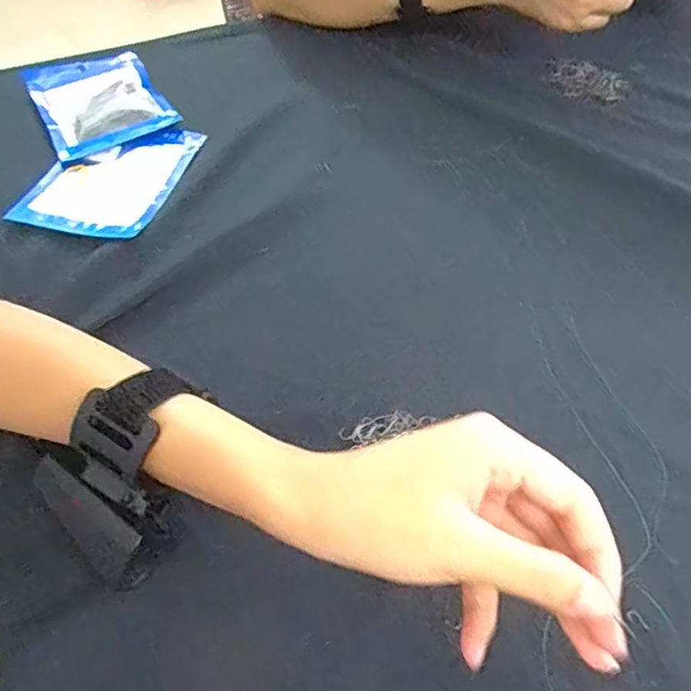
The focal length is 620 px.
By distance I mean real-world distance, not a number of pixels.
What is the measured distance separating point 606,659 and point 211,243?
12.45 inches

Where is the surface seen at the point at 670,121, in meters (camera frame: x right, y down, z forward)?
(0.265, -0.184, 0.516)

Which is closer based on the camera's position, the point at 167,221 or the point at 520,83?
the point at 167,221

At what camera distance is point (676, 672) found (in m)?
0.280

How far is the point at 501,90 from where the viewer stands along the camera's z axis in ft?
1.721

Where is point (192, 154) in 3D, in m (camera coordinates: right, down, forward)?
(-0.122, -0.152, 0.485)

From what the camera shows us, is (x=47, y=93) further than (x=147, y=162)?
Yes

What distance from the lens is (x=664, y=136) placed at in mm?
501

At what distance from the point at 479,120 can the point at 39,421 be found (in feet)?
1.297

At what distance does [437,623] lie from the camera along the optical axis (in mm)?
292

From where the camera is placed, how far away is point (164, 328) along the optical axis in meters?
0.386

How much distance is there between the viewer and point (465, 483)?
218mm

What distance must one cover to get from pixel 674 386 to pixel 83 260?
0.367 metres

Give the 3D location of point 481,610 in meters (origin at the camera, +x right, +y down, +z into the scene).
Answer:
(0.051, 0.100, 0.243)

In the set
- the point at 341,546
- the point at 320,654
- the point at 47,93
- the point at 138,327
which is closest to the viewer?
the point at 341,546

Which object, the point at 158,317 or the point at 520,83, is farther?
the point at 520,83

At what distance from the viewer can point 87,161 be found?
471 mm

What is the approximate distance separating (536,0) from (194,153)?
294mm

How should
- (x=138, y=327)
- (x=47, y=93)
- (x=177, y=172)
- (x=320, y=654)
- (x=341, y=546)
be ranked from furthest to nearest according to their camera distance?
(x=47, y=93), (x=177, y=172), (x=138, y=327), (x=320, y=654), (x=341, y=546)

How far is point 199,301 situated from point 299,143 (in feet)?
0.557

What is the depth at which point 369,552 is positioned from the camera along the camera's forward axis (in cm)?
21.3

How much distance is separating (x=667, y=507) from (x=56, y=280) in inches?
14.80

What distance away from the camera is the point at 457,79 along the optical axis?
1.755 feet
